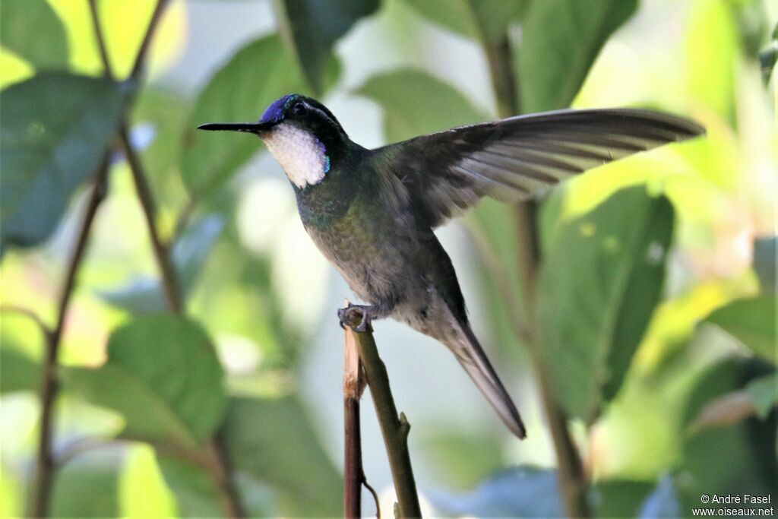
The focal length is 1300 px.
Q1. the hummingbird located at (x=427, y=195) how wide
Use centimeters.
A1. In reality, the hummingbird located at (x=427, y=195) is 9.3 cm wide.

